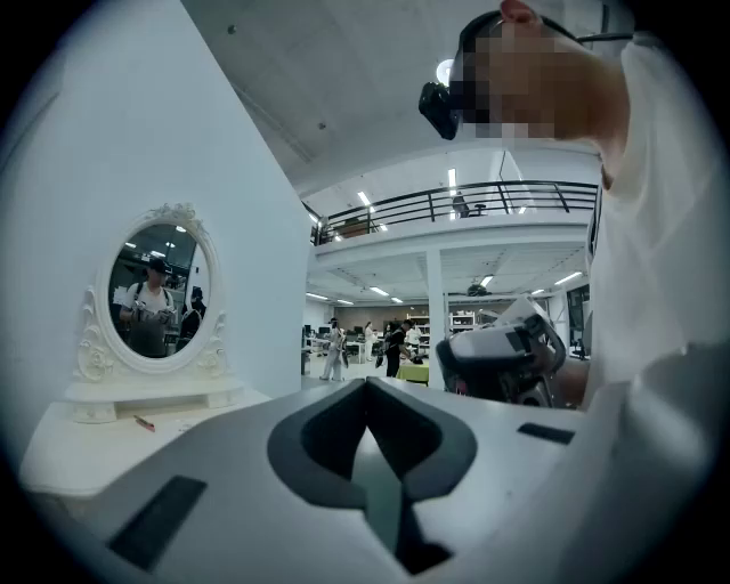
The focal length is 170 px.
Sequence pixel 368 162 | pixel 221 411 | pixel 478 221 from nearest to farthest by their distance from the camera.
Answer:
1. pixel 221 411
2. pixel 478 221
3. pixel 368 162

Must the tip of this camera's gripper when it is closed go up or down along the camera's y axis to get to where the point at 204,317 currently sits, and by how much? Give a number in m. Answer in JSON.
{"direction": "down", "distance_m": 0.061}

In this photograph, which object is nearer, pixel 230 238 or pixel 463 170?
pixel 230 238

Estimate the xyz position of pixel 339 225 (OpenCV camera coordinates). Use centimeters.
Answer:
(-55.0, -159.6, 382.5)

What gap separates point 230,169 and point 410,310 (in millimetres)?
4816

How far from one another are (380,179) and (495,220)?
237.9cm

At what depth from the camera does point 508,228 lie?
6.631 feet

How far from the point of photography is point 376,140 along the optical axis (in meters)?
2.259

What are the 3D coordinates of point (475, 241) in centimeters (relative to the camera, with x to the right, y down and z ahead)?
(166.5, -78.8, 225.6)

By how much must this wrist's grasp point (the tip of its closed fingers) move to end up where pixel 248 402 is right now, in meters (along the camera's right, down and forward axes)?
(-0.533, 0.441, 0.519)

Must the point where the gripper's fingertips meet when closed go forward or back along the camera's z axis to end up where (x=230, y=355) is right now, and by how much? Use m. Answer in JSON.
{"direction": "forward", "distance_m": 0.627}

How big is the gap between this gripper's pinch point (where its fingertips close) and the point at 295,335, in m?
1.163

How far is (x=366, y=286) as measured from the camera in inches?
177.32

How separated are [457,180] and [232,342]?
13.673 ft

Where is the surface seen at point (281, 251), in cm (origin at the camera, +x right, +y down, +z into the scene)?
(-54.5, -28.4, 107.2)

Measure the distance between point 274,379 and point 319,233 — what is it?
3517 millimetres

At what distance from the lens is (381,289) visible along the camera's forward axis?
14.827 ft

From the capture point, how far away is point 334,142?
7.680 ft

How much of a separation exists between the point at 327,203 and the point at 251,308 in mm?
3929

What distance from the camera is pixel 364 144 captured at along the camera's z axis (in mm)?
2336

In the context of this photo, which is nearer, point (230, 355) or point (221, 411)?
point (221, 411)

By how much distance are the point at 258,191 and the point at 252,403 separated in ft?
3.894

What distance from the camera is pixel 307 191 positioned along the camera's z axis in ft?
9.965

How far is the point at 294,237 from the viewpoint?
46.56 inches

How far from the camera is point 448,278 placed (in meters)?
3.055

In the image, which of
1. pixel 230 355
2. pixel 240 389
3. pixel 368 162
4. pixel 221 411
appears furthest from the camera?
pixel 368 162
